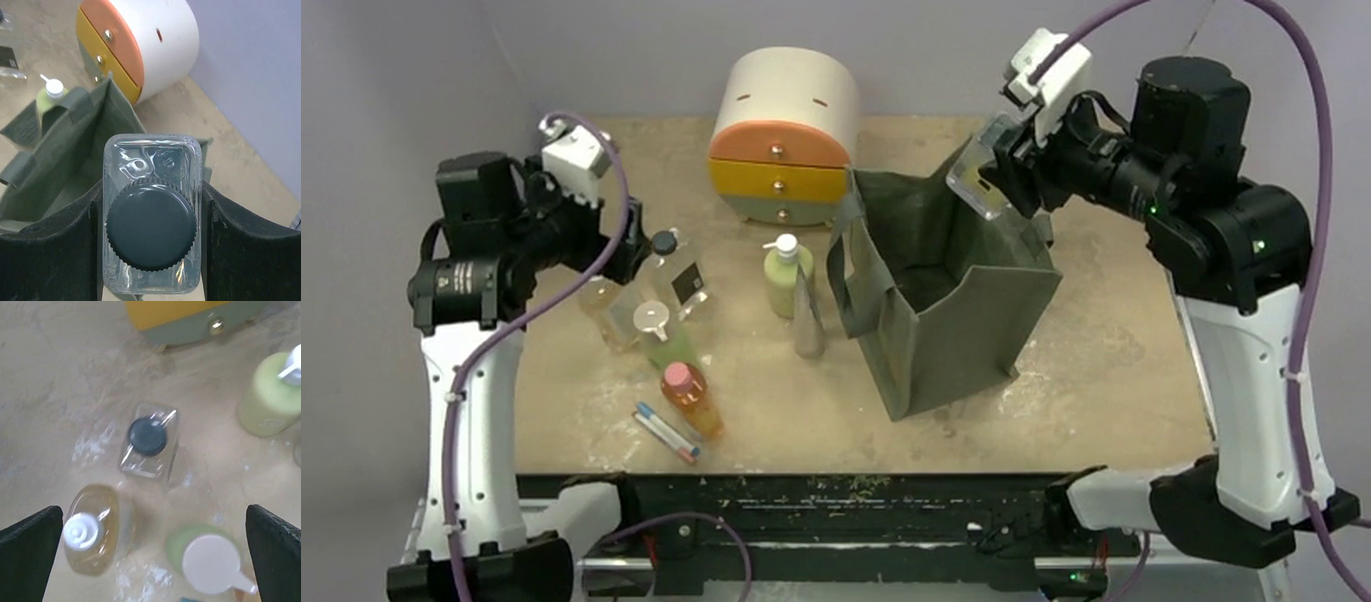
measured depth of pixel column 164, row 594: 41 centimetres
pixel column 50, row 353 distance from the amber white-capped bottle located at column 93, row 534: 35 centimetres
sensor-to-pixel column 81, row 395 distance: 49 centimetres
